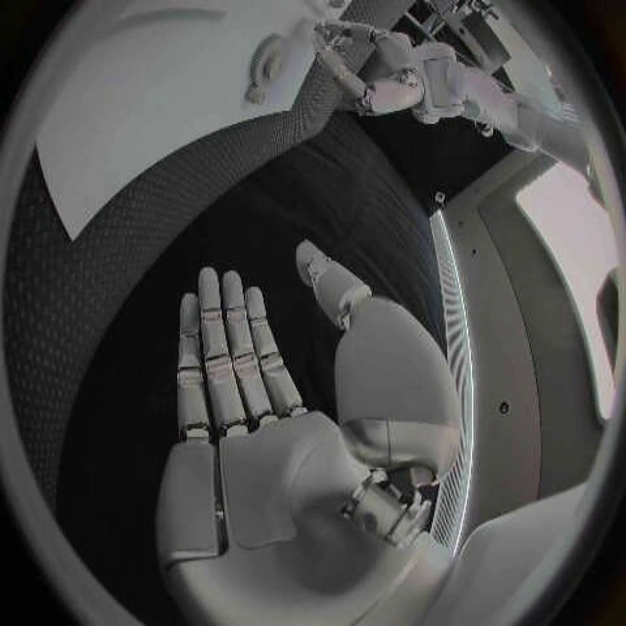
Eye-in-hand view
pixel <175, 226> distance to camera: 19 cm
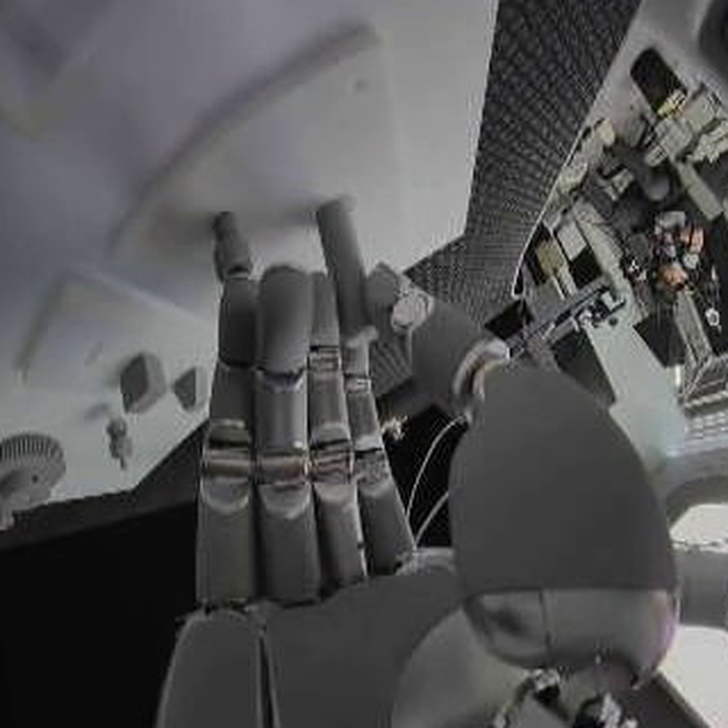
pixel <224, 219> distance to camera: 11 cm
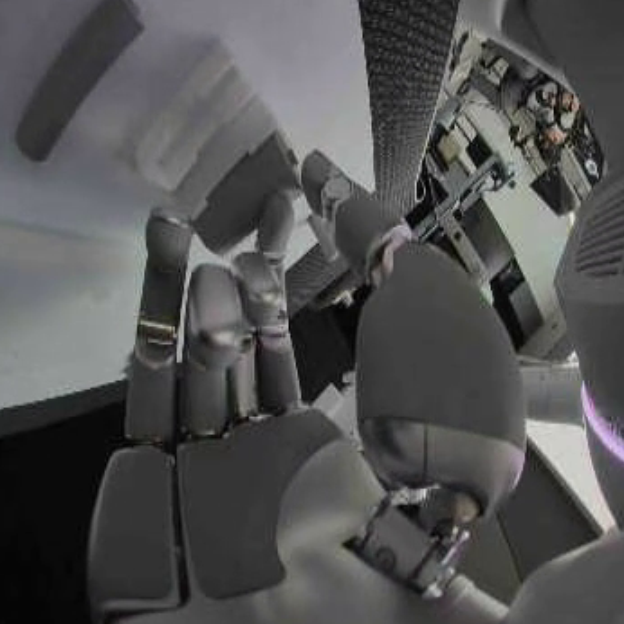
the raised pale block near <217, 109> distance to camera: 9 cm
